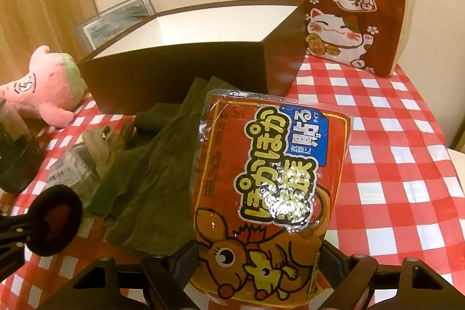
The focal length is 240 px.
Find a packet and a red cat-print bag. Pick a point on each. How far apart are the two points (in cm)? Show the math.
Packet: pixel (267, 172), depth ≈ 13.4 cm
Red cat-print bag: pixel (359, 5), depth ≈ 28.5 cm
Gap across the image ≈ 32.2 cm
Depth gap = 28.5 - 13.4 = 15.1 cm
Straight-line distance = sqrt(gap across the image^2 + depth gap^2) = sqrt(32.2^2 + 15.1^2) = 35.6 cm
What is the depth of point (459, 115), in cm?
66.1
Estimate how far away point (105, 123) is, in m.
0.360
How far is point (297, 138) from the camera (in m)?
0.136
